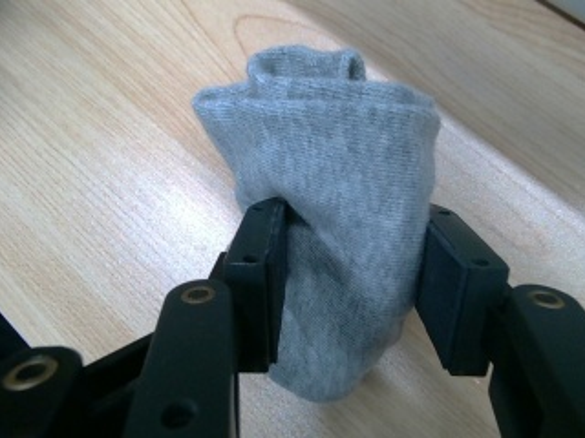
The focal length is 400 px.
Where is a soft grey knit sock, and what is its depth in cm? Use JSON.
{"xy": [324, 134], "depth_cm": 8.2}
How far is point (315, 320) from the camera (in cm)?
9.1
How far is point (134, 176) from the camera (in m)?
0.142
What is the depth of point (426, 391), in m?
0.115
